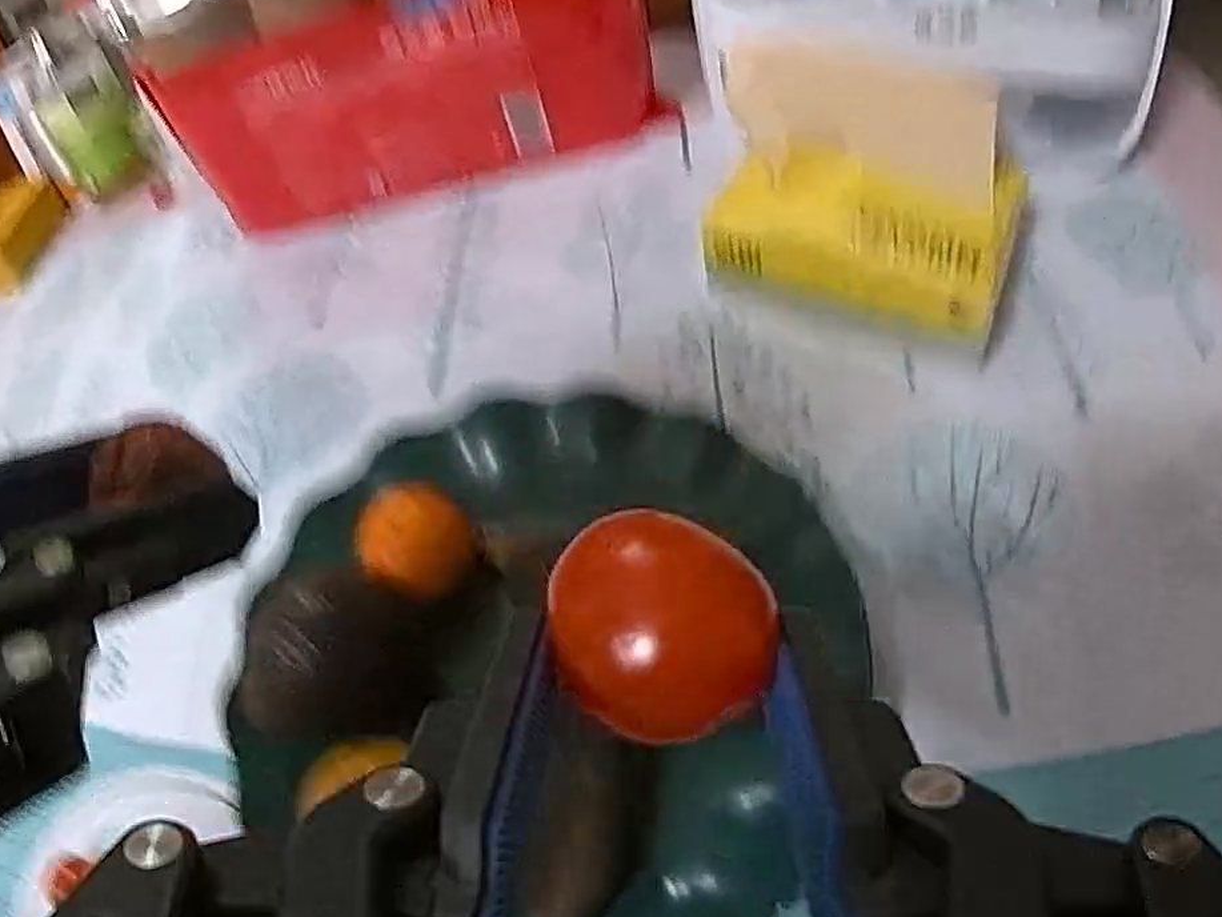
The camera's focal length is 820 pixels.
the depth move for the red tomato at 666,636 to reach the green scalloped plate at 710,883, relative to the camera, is farther
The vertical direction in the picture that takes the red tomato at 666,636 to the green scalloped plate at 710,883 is down.
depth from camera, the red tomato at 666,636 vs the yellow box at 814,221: closer
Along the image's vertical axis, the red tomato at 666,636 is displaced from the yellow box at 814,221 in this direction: down.
